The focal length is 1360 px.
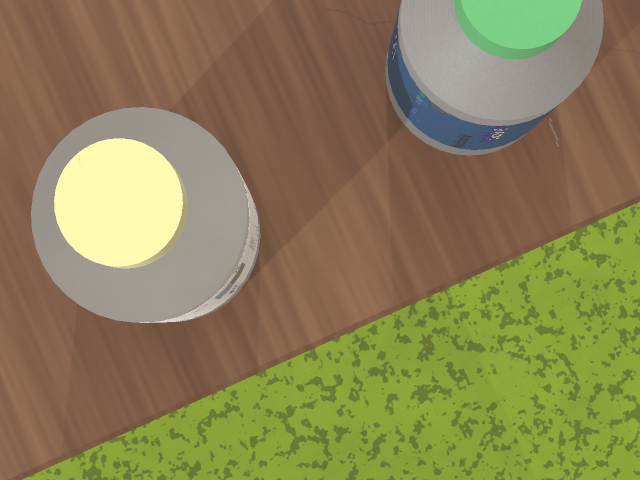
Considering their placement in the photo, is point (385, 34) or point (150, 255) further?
point (385, 34)

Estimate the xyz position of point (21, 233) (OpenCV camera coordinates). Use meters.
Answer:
(-0.096, -0.002, 0.437)

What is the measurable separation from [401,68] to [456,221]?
72mm

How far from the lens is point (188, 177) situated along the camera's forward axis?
33.5cm

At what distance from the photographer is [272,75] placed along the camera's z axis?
0.440 metres

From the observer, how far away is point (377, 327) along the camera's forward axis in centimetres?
110.9

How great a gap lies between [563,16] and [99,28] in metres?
0.173

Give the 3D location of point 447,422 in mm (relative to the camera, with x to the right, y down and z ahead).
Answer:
(104, 149, 1105)

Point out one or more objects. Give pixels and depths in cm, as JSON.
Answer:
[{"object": "bottle", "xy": [144, 218], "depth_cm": 31.6}]

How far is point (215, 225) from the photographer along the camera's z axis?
34.2 cm

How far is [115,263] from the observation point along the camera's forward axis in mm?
316

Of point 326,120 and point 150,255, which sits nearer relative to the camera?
point 150,255

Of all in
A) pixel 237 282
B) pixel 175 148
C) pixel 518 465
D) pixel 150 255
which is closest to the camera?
pixel 150 255

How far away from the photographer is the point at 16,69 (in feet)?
1.443

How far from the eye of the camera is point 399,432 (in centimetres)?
110.5

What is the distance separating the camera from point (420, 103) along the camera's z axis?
387 mm

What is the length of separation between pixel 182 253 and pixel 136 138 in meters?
0.031

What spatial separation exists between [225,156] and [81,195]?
4.9cm
